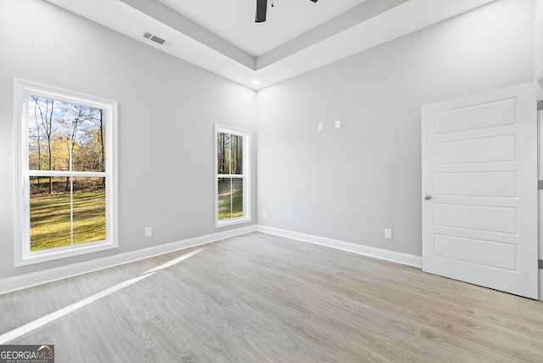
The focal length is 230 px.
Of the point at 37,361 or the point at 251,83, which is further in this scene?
the point at 251,83

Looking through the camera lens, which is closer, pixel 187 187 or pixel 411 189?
pixel 411 189

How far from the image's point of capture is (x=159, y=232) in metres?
3.47

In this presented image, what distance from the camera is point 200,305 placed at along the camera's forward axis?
2.07 m

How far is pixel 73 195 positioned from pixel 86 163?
425 millimetres

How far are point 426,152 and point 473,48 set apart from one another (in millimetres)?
1277

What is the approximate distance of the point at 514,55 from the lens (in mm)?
2436

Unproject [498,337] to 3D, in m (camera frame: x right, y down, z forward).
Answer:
(1.65, 1.13, 1.66)

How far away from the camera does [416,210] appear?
3.02 meters

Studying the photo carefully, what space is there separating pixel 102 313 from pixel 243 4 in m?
3.69

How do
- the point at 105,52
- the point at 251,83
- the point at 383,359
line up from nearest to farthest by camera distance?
the point at 383,359, the point at 105,52, the point at 251,83

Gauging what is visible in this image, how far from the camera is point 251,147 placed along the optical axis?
4938 millimetres

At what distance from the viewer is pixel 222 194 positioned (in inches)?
178

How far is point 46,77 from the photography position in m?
2.53

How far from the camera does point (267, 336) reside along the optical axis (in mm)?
1671

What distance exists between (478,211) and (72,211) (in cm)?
473

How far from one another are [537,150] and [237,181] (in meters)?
4.23

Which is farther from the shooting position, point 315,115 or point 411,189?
point 315,115

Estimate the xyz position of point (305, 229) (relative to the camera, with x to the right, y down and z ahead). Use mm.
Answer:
(631, 888, 4191)

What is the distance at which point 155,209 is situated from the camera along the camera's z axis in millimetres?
3436

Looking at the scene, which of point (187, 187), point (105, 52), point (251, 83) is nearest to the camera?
point (105, 52)

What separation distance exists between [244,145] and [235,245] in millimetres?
2143

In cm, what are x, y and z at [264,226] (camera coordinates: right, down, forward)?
(-15, 96, 488)
